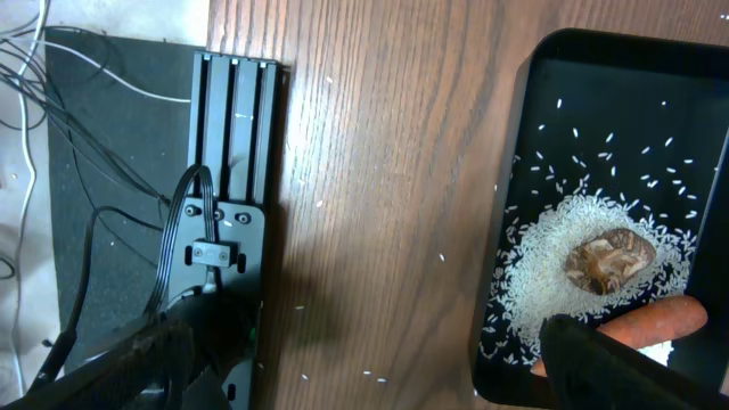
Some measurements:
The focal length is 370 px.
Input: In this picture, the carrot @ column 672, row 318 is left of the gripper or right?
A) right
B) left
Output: A)
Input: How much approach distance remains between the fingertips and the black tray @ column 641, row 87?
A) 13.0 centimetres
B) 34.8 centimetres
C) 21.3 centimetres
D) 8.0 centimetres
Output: C)
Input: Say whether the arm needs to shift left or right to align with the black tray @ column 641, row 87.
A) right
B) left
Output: A)
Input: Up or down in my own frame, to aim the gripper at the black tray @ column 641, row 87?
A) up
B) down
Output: A)
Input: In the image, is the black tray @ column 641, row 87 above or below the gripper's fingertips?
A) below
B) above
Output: B)
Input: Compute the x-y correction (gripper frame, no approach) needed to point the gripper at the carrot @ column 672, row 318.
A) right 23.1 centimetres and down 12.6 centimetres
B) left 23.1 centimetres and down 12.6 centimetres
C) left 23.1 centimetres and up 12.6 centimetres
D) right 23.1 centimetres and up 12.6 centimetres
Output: A)
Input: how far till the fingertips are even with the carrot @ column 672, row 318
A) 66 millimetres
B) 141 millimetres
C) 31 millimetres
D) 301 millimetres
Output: B)
